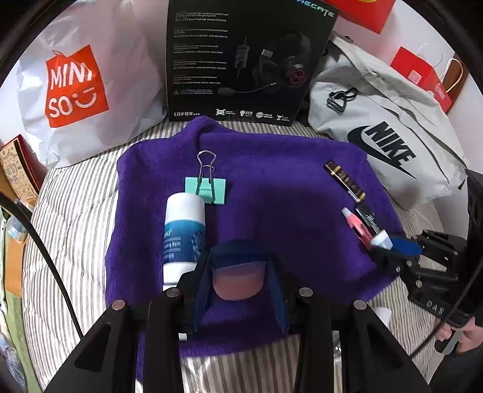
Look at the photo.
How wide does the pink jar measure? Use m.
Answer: 0.031 m
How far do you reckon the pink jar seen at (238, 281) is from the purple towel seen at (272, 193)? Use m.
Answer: 0.133 m
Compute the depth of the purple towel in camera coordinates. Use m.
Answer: 0.213 m
